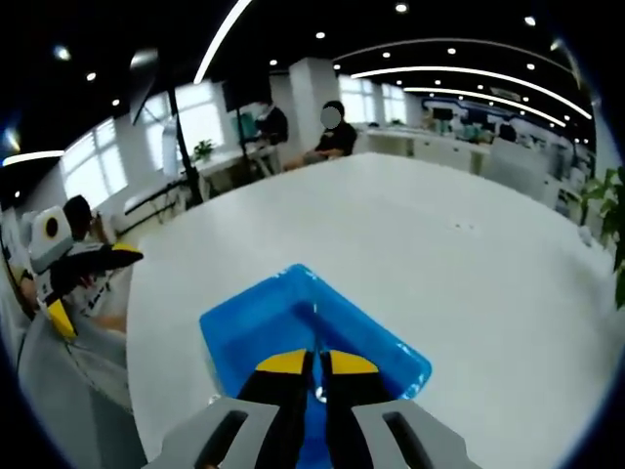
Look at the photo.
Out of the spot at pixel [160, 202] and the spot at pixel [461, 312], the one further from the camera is the spot at pixel [160, 202].
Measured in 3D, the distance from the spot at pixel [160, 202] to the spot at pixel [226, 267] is 389 centimetres.
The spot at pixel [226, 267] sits 32 centimetres from the camera.
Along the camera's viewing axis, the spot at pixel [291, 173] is 81 centimetres out.
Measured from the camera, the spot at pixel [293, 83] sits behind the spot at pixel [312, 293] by 273 centimetres.
